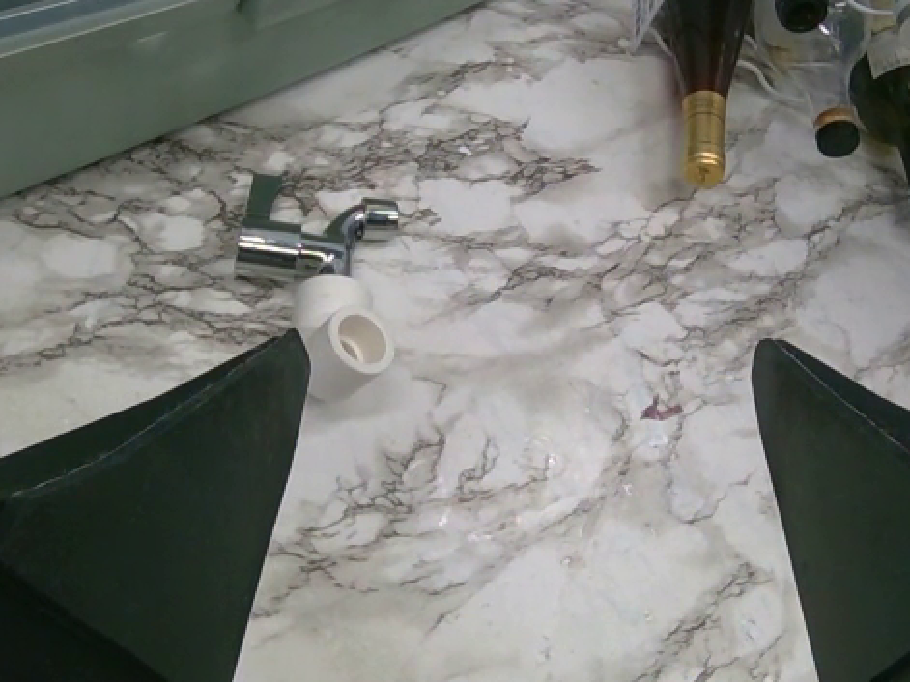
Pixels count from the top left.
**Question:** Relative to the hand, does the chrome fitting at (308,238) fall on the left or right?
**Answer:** left

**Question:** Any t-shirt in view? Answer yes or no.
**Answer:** no

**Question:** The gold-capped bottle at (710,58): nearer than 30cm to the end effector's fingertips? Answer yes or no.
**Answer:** no

